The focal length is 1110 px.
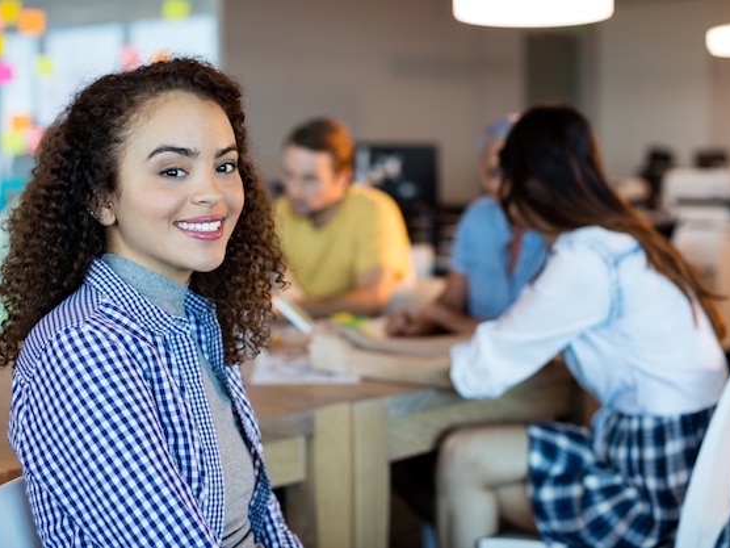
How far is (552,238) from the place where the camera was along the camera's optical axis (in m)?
2.37

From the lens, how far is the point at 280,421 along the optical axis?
197 cm

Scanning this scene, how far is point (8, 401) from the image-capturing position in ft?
6.89

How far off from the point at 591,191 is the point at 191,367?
3.85ft

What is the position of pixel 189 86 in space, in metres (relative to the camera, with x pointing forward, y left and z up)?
(1.39, 0.22, 0.24)

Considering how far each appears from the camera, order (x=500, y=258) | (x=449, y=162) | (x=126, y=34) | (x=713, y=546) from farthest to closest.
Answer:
(x=449, y=162), (x=126, y=34), (x=500, y=258), (x=713, y=546)

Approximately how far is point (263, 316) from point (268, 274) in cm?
7

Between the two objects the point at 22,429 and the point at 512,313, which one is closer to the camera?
the point at 22,429

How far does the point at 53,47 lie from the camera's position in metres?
5.00

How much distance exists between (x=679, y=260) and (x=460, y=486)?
2.07 ft

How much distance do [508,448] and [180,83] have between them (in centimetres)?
115

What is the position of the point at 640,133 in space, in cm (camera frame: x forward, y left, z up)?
(1052, -260, 133)

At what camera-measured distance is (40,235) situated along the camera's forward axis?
142 cm

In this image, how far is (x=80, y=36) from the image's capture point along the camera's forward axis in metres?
5.10

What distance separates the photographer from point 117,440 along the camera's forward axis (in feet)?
3.95

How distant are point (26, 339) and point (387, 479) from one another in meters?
1.04

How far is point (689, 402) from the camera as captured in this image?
7.17ft

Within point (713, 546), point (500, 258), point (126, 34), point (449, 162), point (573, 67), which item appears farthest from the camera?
point (573, 67)

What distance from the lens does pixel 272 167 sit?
7.22m

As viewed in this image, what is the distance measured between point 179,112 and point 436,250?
565 cm

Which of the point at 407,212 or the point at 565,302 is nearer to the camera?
the point at 565,302

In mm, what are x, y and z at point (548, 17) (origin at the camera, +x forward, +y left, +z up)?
(2837, -468, 654)

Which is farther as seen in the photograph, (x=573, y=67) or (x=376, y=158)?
(x=573, y=67)
